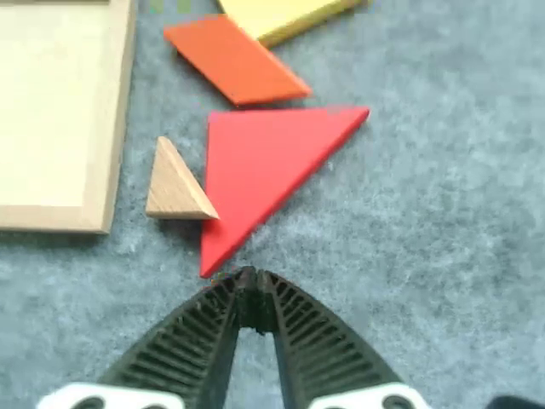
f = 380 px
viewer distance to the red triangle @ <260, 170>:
155 millimetres
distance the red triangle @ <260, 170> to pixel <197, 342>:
80 millimetres
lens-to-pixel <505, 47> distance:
170 millimetres
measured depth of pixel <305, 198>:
160 millimetres
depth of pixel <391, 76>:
170 millimetres
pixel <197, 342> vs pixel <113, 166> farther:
Pixel <113, 166>
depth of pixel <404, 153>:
162 millimetres
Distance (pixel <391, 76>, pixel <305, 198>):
67 millimetres
